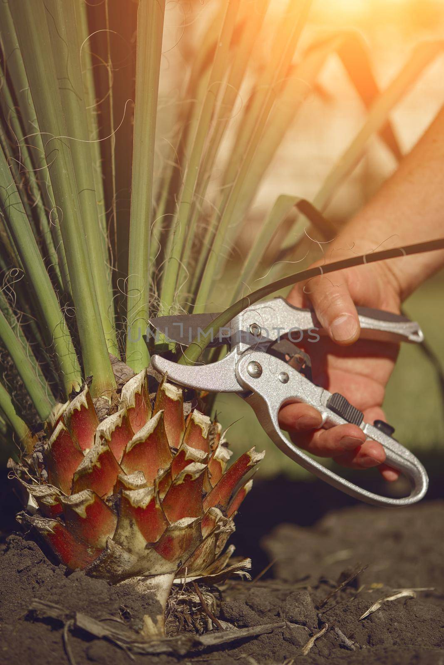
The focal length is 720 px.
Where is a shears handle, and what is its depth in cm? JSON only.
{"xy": [333, 412], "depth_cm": 45.5}
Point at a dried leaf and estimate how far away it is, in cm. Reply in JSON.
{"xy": [387, 599], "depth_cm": 43.3}
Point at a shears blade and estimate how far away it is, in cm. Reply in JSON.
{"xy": [189, 328], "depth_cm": 40.0}
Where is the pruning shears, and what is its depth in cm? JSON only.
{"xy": [289, 378], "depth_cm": 43.3}
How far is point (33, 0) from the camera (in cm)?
31.7
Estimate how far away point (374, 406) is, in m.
0.559
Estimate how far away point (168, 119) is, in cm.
56.8
